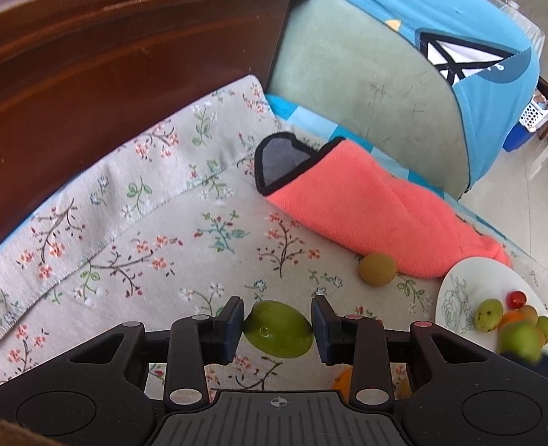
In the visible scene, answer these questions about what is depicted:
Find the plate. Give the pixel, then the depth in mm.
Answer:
(471, 273), 269 mm

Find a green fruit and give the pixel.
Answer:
(279, 337)

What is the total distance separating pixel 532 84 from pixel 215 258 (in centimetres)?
38.5

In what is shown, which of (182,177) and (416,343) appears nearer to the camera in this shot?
(416,343)

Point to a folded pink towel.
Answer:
(365,209)

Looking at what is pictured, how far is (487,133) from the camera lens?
11.99 inches

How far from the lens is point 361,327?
0.094m

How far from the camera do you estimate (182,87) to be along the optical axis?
27.1cm

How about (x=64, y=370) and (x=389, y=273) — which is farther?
(x=389, y=273)

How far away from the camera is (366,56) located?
339 mm

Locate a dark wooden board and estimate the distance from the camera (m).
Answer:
[87, 81], 0.178 m

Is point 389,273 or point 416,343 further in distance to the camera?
point 389,273

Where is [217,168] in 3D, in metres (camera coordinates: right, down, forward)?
(-0.053, -0.051, 0.291)

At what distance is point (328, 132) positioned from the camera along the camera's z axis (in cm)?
39.1

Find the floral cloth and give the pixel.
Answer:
(108,256)

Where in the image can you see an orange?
(344, 379)

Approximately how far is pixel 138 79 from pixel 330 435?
10.12 inches

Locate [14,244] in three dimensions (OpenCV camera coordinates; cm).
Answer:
(-17.9, 1.4, 16.6)

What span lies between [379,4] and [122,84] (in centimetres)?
28.7

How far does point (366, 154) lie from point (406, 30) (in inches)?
6.19

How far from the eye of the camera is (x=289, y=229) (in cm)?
26.7

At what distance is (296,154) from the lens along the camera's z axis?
0.293m

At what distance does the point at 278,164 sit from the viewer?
30.3 cm
